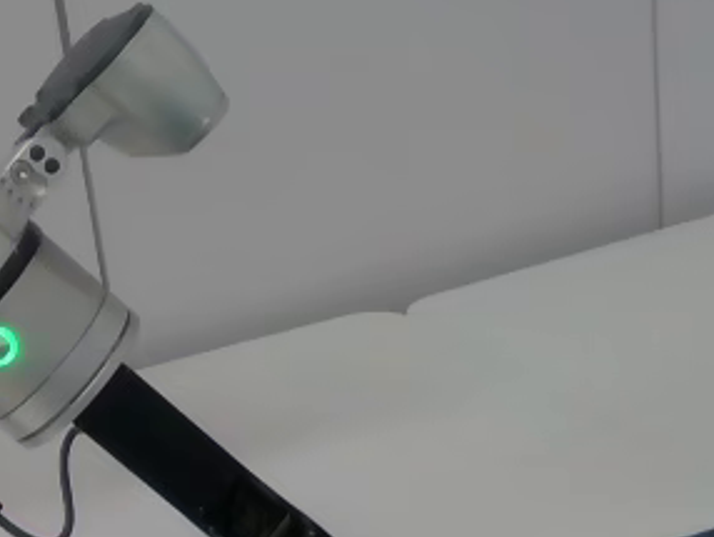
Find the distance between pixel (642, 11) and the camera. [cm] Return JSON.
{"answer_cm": 95.9}
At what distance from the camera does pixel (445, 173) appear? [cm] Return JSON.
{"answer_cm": 93.2}
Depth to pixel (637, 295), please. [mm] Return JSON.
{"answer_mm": 906}
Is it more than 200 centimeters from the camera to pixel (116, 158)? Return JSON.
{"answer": false}
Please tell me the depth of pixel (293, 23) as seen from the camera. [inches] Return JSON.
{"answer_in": 33.7}
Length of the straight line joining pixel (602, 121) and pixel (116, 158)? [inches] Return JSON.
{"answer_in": 12.7}
